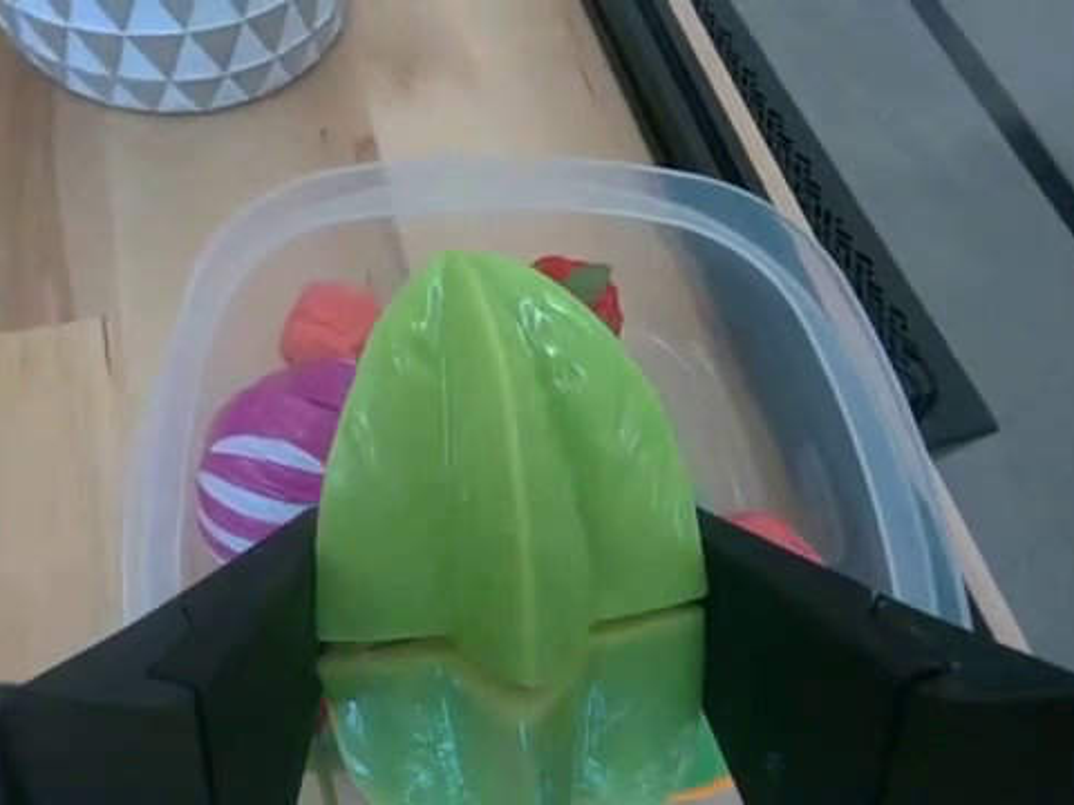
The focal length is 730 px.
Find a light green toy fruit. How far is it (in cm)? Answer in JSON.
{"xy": [509, 540], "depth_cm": 8.4}
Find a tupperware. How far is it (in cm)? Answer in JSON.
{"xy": [757, 356], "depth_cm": 20.1}
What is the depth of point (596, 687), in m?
0.09
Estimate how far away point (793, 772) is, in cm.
7.6
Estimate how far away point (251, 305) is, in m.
0.22
